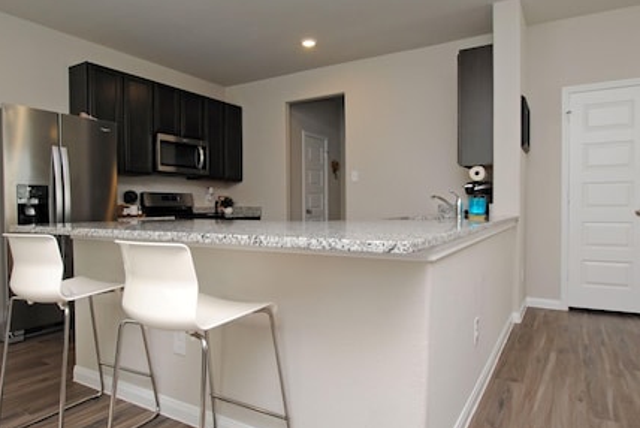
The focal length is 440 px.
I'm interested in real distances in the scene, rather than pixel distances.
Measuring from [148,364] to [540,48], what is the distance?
4195 mm

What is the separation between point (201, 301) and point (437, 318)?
2.82ft

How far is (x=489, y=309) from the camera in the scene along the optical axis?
258 cm

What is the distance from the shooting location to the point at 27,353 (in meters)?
2.90

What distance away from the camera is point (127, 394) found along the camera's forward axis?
222 centimetres

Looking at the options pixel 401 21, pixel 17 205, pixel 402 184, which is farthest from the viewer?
pixel 402 184

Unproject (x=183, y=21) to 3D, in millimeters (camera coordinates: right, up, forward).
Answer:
(-1191, 1664, 3824)

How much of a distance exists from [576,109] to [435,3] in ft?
5.39

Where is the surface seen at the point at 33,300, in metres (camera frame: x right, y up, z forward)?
(-1.22, -0.37, 1.85)

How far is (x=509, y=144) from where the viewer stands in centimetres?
366

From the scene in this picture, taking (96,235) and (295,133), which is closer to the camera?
(96,235)

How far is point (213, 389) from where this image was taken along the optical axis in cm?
190

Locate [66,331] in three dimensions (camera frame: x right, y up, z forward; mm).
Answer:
(-1059, -490, 1809)

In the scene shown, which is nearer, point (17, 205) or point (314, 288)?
point (314, 288)

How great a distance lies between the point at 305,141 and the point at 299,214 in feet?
3.35

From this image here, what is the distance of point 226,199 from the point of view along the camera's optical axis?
581 centimetres

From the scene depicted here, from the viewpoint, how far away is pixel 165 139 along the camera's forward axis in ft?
15.5

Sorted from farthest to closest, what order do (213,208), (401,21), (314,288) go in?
(213,208) > (401,21) > (314,288)

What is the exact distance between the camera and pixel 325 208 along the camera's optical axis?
6605mm

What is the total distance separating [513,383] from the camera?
8.09ft

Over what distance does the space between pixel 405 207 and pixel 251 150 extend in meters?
2.21

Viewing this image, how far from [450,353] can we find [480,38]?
3.58 meters

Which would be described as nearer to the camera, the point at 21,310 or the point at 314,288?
the point at 314,288
